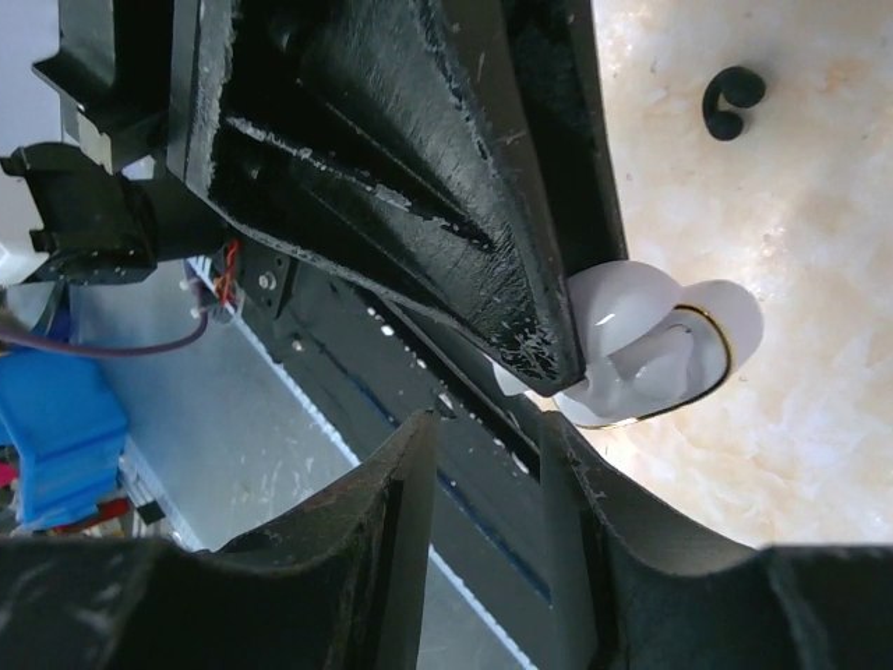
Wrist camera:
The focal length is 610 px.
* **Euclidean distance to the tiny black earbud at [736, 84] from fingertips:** 0.166 meters
